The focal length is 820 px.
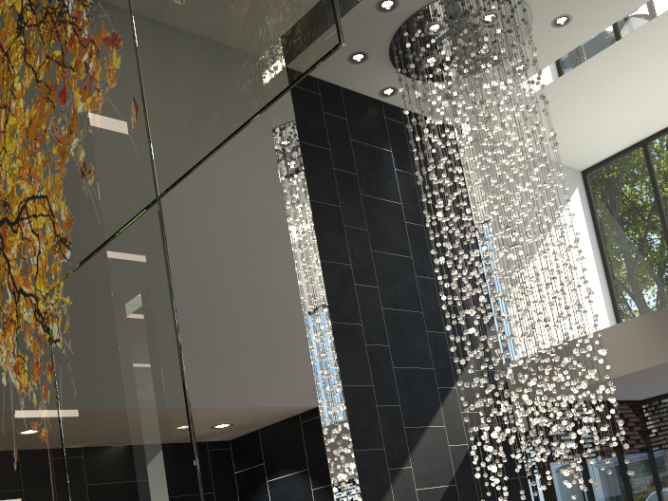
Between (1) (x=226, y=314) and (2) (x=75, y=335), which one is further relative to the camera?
(1) (x=226, y=314)

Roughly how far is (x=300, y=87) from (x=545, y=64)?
2.49 m

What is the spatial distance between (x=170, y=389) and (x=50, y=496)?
1.64ft

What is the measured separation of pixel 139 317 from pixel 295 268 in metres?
5.58

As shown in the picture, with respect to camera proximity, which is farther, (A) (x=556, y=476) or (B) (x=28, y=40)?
(A) (x=556, y=476)

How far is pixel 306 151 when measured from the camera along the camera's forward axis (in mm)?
7590

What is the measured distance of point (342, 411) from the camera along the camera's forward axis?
6.67 meters

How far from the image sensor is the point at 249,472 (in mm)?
7118

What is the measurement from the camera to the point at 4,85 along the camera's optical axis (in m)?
1.89

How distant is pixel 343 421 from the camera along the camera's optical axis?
6638 millimetres

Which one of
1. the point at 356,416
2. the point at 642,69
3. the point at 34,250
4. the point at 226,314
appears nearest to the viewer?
the point at 34,250

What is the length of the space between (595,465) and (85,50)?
847 cm

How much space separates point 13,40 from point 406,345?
593 centimetres

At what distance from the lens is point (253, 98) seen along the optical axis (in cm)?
119

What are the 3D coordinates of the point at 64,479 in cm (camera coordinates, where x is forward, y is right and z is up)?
(154, -52, -44)

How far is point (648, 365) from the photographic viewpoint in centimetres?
752

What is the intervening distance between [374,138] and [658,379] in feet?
12.6

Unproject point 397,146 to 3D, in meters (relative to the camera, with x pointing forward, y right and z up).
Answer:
(8.52, 0.64, 1.01)

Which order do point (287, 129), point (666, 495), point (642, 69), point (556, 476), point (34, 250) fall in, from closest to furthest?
point (34, 250) → point (287, 129) → point (556, 476) → point (642, 69) → point (666, 495)

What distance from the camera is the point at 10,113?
6.09 feet

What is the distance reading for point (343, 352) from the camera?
6942 millimetres

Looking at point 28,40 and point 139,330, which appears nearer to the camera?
point 139,330

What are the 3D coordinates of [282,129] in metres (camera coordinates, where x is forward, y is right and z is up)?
(7.48, -0.44, 1.02)
